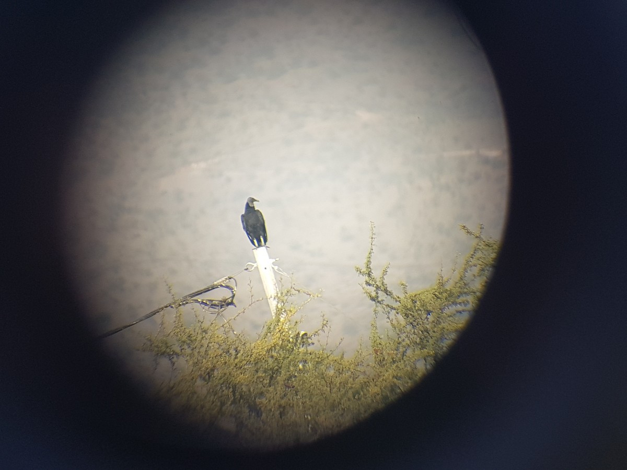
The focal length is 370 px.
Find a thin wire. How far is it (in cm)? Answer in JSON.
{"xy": [190, 300], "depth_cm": 419.1}
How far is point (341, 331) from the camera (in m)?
4.468
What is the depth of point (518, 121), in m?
4.264
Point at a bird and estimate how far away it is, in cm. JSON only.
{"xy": [254, 223], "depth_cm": 434.0}
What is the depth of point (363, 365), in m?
3.931
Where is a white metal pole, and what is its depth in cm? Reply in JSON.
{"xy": [267, 277], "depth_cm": 433.4}
